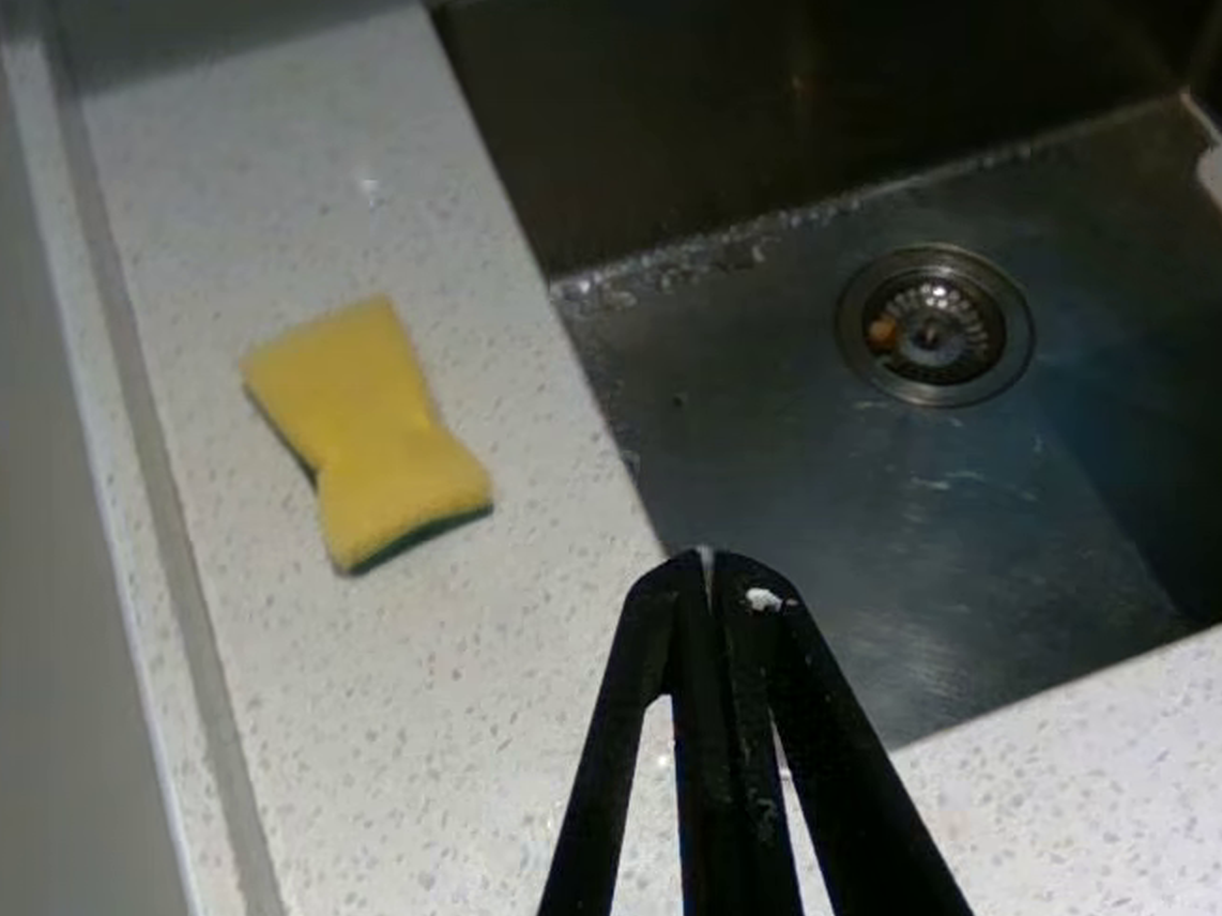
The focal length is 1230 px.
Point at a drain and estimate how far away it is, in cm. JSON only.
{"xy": [931, 312], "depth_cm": 74.8}
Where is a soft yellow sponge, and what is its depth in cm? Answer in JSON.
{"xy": [331, 374], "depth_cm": 41.6}
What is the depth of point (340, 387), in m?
0.413
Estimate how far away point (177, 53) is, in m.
0.506
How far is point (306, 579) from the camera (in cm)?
41.6
